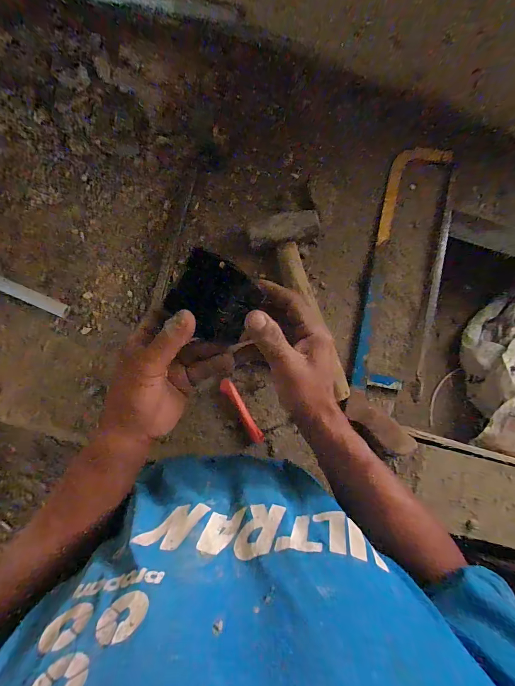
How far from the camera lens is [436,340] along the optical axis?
708 millimetres

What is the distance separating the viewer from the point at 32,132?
433mm

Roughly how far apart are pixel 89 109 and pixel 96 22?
98 mm

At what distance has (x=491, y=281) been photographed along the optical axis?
663 mm

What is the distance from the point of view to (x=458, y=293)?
71.4 centimetres

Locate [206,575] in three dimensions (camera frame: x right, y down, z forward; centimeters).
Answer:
(-3.2, 14.4, 19.9)

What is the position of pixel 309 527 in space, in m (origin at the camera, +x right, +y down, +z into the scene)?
(0.042, 0.149, 0.257)

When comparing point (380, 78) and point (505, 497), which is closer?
point (380, 78)

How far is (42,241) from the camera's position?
0.44 metres

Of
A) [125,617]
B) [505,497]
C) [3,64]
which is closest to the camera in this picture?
[125,617]

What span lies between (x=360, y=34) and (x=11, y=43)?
44.3 centimetres

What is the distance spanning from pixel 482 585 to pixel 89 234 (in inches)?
22.95

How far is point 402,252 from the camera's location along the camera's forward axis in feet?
1.55

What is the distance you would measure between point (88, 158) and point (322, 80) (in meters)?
0.34

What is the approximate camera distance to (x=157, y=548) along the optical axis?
0.717 ft

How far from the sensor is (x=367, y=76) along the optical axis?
0.42m

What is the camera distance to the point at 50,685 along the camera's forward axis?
143 millimetres

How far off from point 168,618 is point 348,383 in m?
0.35

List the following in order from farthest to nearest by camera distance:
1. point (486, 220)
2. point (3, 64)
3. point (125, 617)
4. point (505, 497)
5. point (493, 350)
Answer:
1. point (486, 220)
2. point (493, 350)
3. point (505, 497)
4. point (3, 64)
5. point (125, 617)

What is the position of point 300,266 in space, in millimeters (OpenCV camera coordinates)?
(58, -104, 437)

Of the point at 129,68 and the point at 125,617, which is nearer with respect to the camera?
the point at 125,617

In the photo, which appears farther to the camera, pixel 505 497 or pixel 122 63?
pixel 505 497

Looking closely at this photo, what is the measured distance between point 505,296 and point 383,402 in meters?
0.40
